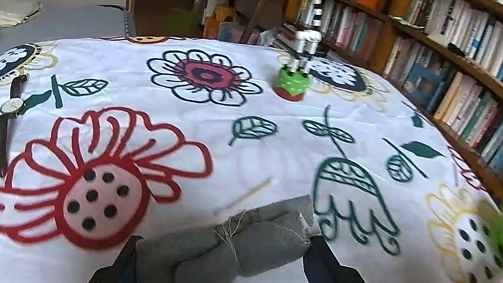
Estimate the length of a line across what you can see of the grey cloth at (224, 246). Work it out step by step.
True size ~ 2.4 cm
Edges: (218, 224), (233, 279)
Size in the image = sqrt((233 - 218)**2 + (279 - 224)**2) = 57 px
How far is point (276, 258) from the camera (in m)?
0.111
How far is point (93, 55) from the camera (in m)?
0.369
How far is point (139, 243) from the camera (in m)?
0.110
